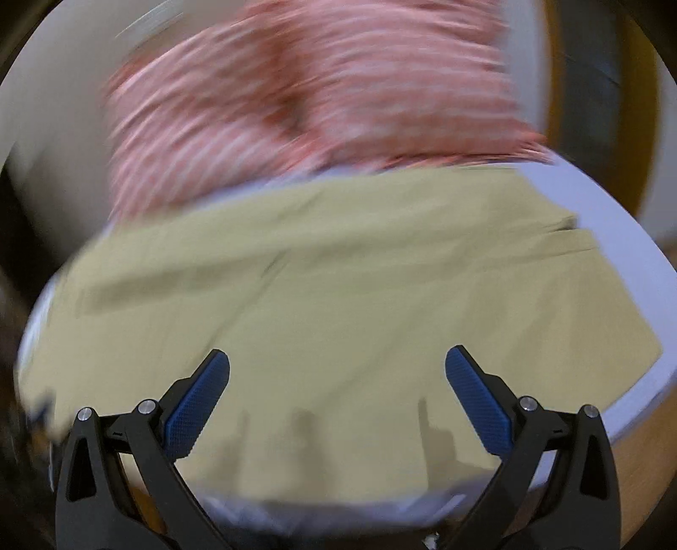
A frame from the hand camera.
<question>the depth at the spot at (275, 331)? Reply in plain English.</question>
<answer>I'd estimate 19.1 cm.</answer>
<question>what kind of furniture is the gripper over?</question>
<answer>a bed</answer>
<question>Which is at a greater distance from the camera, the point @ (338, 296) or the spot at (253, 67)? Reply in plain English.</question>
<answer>The spot at (253, 67) is further away.</answer>
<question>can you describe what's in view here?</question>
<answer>a robot gripper with two dark jaws and blue pads is open over what looks like a bed. a large piece of tan cloth is spread across it, with striped pillows at the far end. the picture is a bit blurry.</answer>
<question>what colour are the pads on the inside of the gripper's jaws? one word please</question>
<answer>blue</answer>
